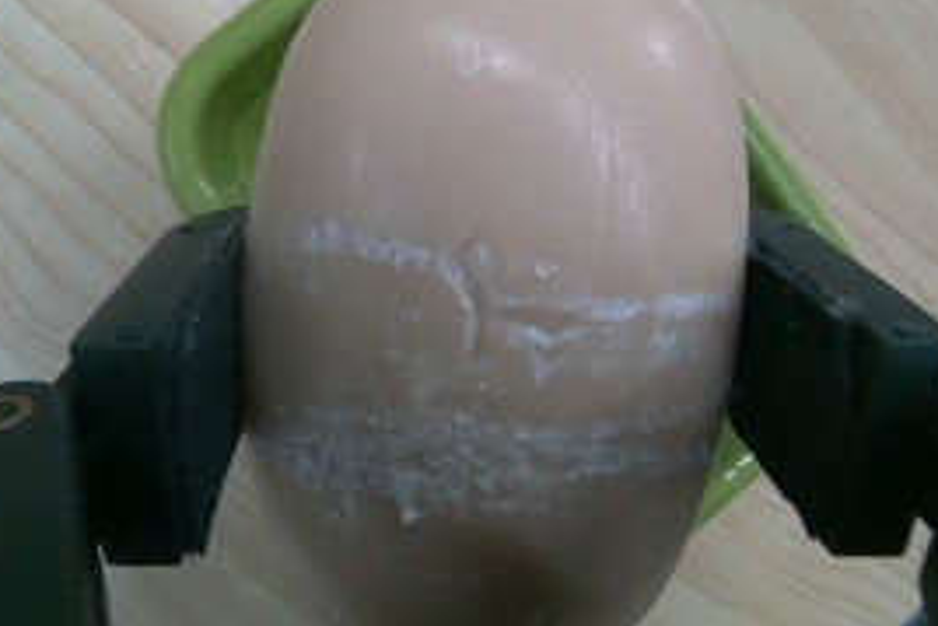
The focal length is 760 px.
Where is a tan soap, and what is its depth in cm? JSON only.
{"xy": [495, 229], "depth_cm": 7.5}
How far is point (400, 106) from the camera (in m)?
0.076
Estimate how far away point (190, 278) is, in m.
0.079
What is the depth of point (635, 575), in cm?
8.4
